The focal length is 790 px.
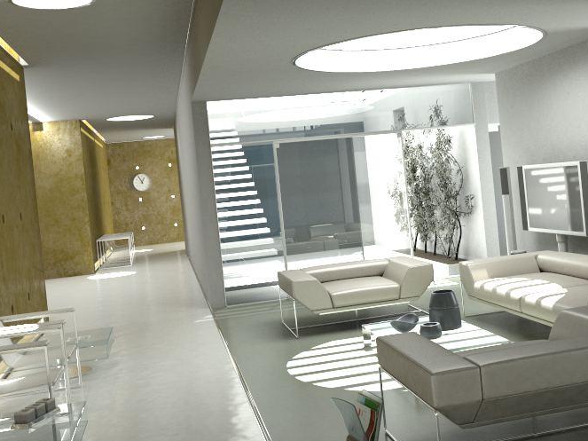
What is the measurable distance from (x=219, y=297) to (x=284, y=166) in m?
1.92

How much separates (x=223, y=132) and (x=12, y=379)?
528cm

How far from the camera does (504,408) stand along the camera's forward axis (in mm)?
3881

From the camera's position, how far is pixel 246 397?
5.86 meters

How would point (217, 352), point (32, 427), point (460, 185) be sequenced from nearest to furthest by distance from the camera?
point (32, 427) → point (217, 352) → point (460, 185)

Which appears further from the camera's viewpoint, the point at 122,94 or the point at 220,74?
the point at 122,94

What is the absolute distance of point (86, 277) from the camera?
16.6 meters

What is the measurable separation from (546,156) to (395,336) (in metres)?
5.13

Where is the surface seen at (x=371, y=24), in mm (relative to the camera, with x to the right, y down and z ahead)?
(598, -1524, 6028)

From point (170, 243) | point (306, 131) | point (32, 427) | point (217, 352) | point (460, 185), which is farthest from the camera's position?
point (170, 243)

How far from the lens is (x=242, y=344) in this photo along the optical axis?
7.83 metres

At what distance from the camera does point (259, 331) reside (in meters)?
8.43

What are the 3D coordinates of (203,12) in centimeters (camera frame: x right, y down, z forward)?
(-75, -174, 657)

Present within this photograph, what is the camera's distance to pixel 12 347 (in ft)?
17.0

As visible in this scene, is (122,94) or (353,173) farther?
(122,94)

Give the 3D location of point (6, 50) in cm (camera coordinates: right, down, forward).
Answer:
(-325, -193, 909)

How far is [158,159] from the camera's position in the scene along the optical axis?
2510 cm

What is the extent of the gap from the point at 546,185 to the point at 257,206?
3804 millimetres

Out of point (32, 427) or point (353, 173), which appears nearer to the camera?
point (32, 427)

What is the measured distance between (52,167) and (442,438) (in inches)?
550

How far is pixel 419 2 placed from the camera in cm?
537

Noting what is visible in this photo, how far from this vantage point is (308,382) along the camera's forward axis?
6.09 meters

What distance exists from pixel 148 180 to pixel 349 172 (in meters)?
15.4
